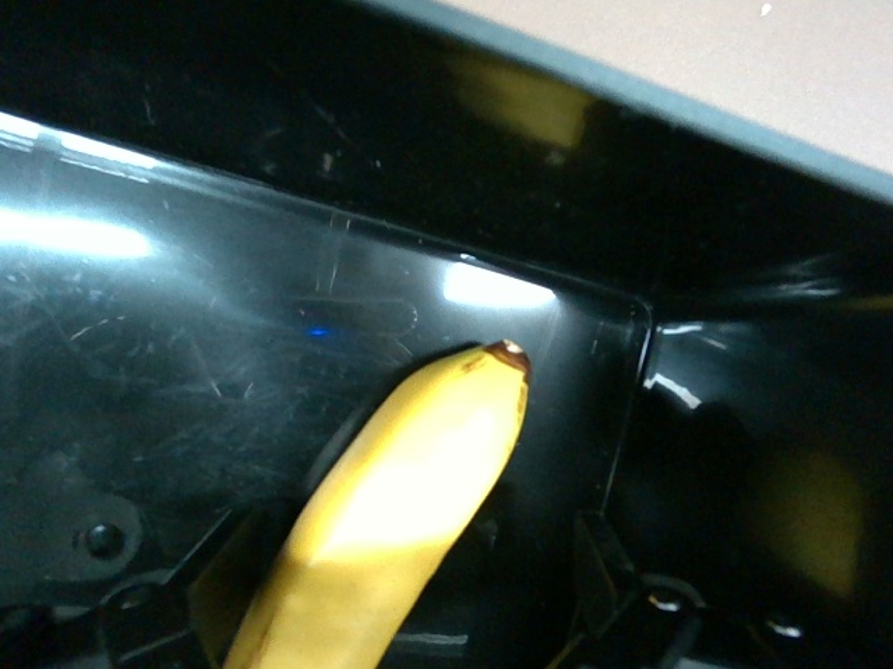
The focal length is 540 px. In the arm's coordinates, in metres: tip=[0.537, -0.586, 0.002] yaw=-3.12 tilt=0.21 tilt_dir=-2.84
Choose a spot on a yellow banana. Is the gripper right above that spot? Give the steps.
Yellow banana: pixel (403, 516)
Going straight down, the gripper lands at: (417, 544)
Gap right in the image ≈ -0.008 m
Gap up in the image ≈ 0.021 m
Image right, in the arm's axes = (cos(yaw), sin(yaw)) = (cos(-3.12), sin(-3.12)) = (-1.000, -0.022)
Image up, in the arm's axes = (-sin(yaw), cos(yaw)) = (0.022, -1.000)
Move = gap right * image right + gap up * image up = -0.008 * (-1.000, -0.022) + 0.021 * (0.022, -1.000) = (0.008, -0.021) m
Target = tip + move = (0.537, -0.586) + (0.008, -0.021) = (0.545, -0.607) m
Length of the move = sqrt(0.008^2 + (-0.021)^2) = 0.022 m
Lined up (within 0.02 m)? 0.022 >= 0.02, so no
